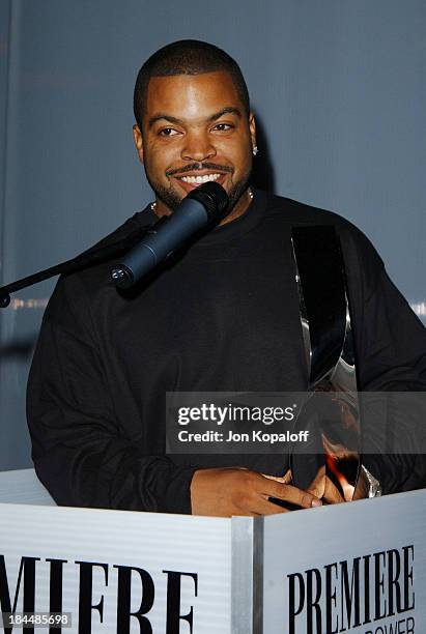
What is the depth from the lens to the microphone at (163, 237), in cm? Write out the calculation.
Edge pixels: (118, 290), (223, 188)
True size across the view ~ 15.0 cm
Apparent size = sqrt((223 - 118)**2 + (290 - 188)**2) = 146 px
Focal length ~ 2980 px
Distance = focal length * true size / apparent size = 2980 * 15.0 / 146 = 306.2 cm
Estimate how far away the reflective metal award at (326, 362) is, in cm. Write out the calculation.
Edge pixels: (311, 225), (344, 499)
True size across the view ~ 28.5 cm
Apparent size = sqrt((344 - 311)**2 + (499 - 225)**2) = 276 px
Distance = focal length * true size / apparent size = 2980 * 28.5 / 276 = 307.7 cm
